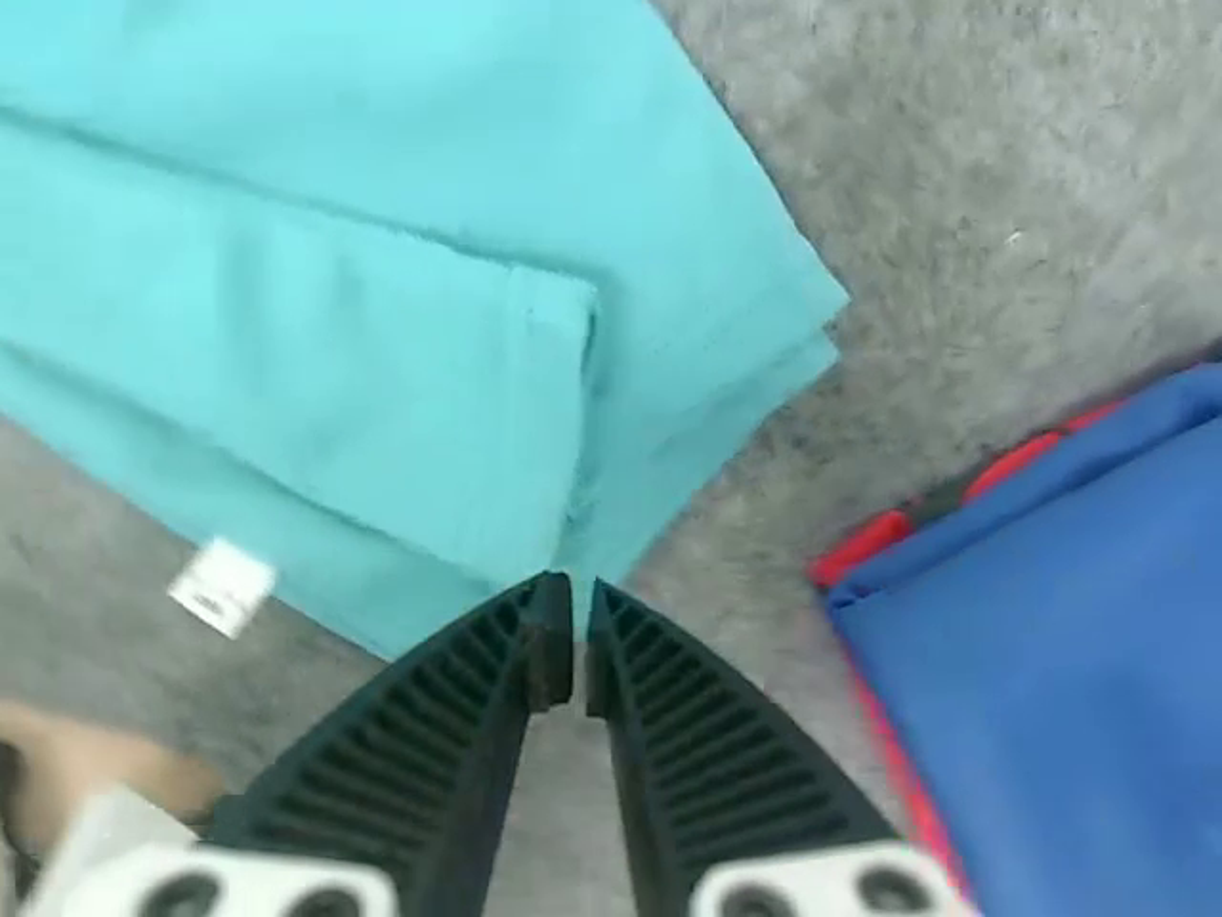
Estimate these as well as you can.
> To put the folded blue shirt at <1070, 633> dead centre, is aiming the camera a bit more to the left the correct fix?
no
> When the folded blue shirt at <1070, 633> is dragged toward the photo's centre, which side of it trails, left or right?
right
